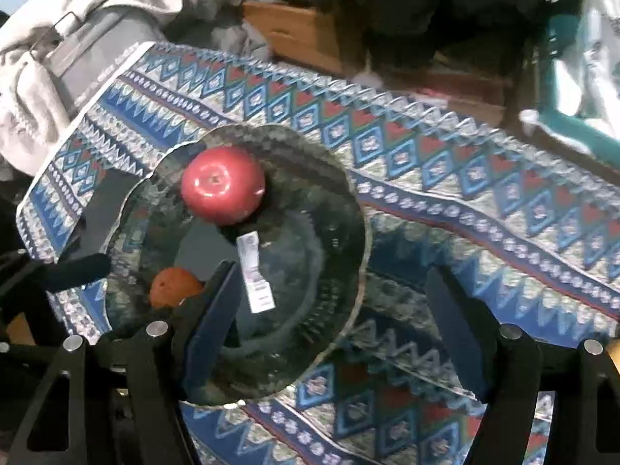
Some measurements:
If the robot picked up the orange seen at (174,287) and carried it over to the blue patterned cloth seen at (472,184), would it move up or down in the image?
up

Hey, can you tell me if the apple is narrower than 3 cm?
No.

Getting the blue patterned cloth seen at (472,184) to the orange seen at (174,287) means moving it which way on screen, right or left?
left

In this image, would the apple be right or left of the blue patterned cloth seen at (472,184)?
left

